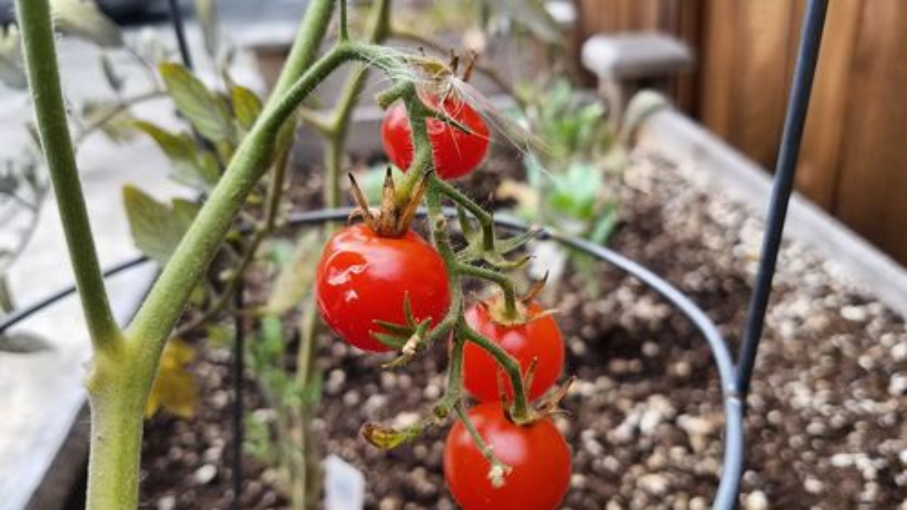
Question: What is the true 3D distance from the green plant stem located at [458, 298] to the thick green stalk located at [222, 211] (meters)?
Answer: about 0.060 m

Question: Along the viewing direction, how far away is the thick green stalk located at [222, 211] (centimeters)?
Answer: about 30.1 cm

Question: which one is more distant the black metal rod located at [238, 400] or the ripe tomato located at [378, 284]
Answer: the black metal rod

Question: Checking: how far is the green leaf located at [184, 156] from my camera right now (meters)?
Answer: about 0.416 m

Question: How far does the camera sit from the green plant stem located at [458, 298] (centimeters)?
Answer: about 27.6 cm

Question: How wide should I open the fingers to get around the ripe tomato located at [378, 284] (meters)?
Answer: about 0.026 m

